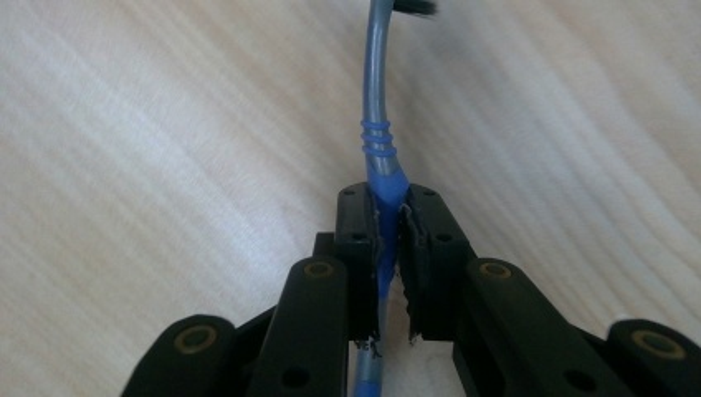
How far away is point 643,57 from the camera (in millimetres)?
122

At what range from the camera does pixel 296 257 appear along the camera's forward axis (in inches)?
4.96

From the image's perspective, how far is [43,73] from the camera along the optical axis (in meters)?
0.12

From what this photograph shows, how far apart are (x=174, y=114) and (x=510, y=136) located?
0.11 metres

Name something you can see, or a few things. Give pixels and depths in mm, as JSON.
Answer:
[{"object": "slim blue-handled toothbrush", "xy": [379, 141], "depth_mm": 93}]

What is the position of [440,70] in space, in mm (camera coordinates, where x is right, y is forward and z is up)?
(31, 120, 43)

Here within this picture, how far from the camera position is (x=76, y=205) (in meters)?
0.12

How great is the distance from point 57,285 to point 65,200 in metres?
0.03

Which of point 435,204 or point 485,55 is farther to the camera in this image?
point 485,55

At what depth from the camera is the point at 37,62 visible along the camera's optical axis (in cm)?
11.6

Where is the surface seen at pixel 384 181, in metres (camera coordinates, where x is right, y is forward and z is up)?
(0.009, 0.095, 0.005)

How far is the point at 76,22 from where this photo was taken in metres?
0.12

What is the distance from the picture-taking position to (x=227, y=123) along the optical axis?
120 millimetres

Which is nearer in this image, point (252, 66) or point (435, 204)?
point (435, 204)

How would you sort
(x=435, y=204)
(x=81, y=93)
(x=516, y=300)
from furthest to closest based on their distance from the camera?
(x=81, y=93) → (x=435, y=204) → (x=516, y=300)

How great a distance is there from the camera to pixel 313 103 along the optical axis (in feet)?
0.40

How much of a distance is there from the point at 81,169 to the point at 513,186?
148mm

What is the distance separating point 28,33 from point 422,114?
5.13 inches
